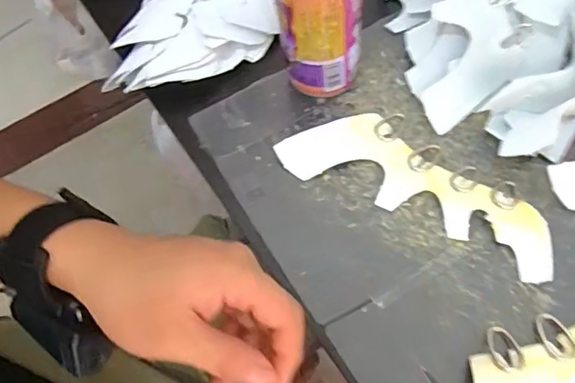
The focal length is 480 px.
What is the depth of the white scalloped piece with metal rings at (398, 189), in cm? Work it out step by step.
Edge pixels: (274, 145), (553, 274)
Actual size: about 23.8 cm
Size in pixels = sqrt((553 - 274)^2 + (274 - 145)^2) = 307 px
Depth = focal length * actual size / size in pixels = 480 * 23.8 / 307 = 37.2 cm
